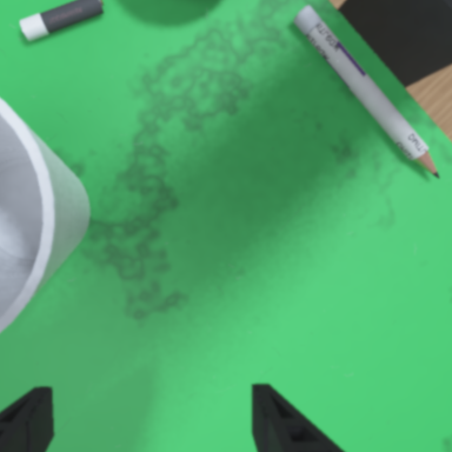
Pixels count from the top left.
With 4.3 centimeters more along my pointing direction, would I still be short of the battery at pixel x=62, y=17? yes
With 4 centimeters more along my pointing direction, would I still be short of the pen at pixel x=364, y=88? yes
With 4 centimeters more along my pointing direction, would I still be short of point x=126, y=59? yes
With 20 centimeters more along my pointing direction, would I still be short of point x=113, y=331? no
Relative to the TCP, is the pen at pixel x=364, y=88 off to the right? yes
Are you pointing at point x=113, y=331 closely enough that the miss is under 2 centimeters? no
